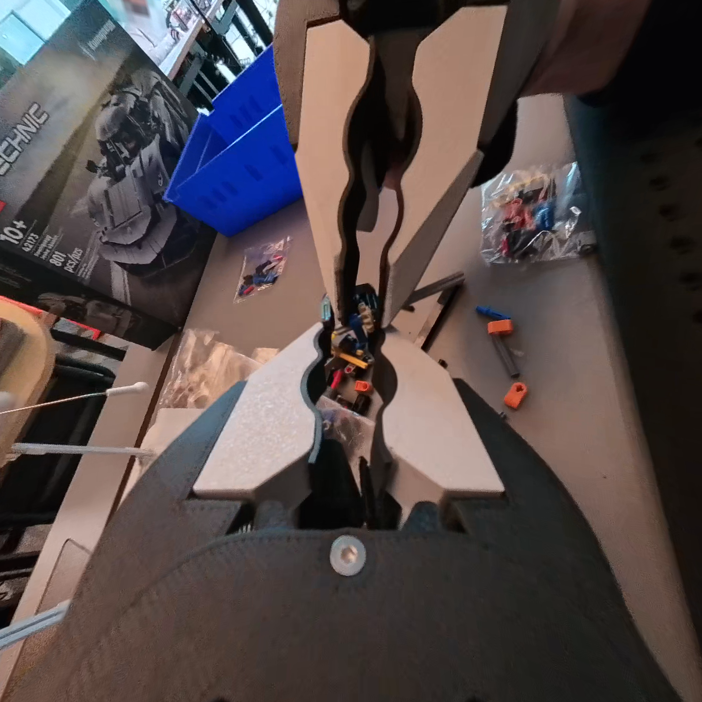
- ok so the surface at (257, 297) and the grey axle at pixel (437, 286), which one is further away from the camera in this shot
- the surface at (257, 297)
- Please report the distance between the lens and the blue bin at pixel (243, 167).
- approximately 0.371 m
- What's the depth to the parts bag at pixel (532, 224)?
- approximately 0.217 m
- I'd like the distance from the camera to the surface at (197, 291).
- approximately 0.483 m
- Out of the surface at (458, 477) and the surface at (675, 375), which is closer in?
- the surface at (458, 477)
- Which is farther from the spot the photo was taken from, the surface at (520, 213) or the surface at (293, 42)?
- the surface at (520, 213)
